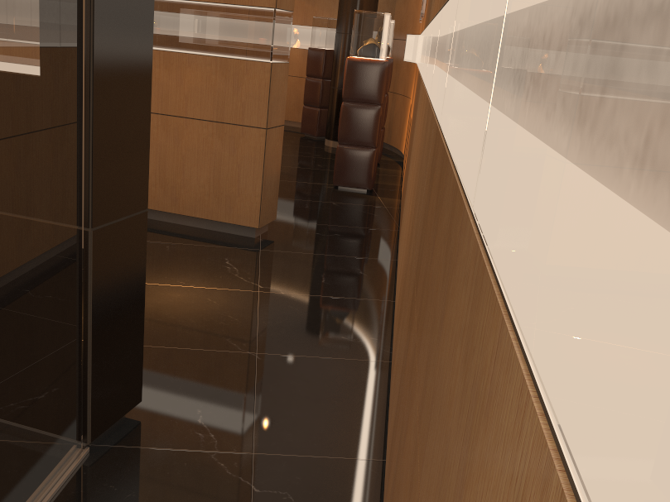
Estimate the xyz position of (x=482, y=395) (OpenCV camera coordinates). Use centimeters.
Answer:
(15, 14, 73)

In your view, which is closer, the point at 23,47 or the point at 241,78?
the point at 23,47

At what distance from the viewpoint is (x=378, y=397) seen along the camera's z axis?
3.64 metres

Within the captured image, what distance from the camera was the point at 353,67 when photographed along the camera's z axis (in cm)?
823

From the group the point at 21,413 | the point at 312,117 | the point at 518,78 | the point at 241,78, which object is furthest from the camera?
the point at 312,117

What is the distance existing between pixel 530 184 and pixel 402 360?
1970 millimetres

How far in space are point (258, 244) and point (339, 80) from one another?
20.5ft

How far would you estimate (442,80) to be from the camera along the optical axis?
8.11ft

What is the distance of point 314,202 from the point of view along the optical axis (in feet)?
25.6

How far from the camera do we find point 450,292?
1.19m

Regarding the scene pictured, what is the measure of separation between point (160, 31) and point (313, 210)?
235cm

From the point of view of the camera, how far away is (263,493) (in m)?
2.77

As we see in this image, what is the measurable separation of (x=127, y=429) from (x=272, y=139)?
3.41 metres

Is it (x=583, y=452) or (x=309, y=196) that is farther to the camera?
(x=309, y=196)

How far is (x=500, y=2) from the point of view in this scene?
108cm

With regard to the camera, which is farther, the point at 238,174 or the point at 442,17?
the point at 238,174

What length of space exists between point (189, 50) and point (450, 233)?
16.5 ft

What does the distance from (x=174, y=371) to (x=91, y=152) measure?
1.47 metres

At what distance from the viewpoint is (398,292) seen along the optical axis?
13.9ft

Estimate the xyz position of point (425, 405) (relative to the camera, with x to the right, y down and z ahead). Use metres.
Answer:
(0.17, 0.29, 1.39)

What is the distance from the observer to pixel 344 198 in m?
8.18

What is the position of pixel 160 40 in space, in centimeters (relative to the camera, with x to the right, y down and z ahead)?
(-143, -172, 597)

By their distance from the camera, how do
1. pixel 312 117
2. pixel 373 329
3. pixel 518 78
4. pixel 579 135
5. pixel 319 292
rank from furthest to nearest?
pixel 312 117, pixel 319 292, pixel 373 329, pixel 518 78, pixel 579 135
